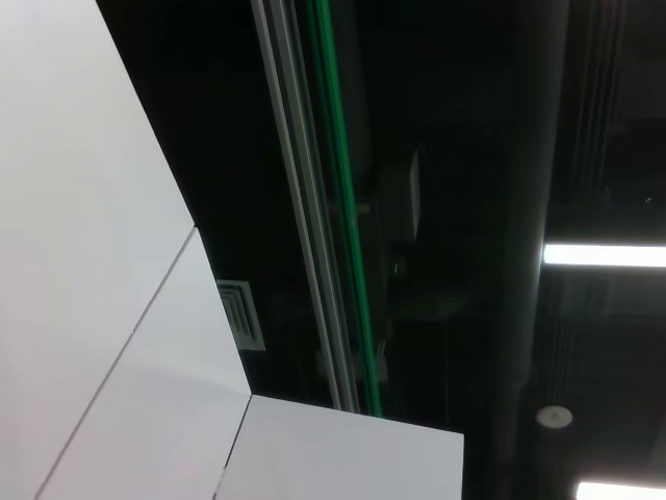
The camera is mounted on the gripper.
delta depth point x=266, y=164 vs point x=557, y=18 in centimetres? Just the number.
36

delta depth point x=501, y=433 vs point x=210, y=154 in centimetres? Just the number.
98

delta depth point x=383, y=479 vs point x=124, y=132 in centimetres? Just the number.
32

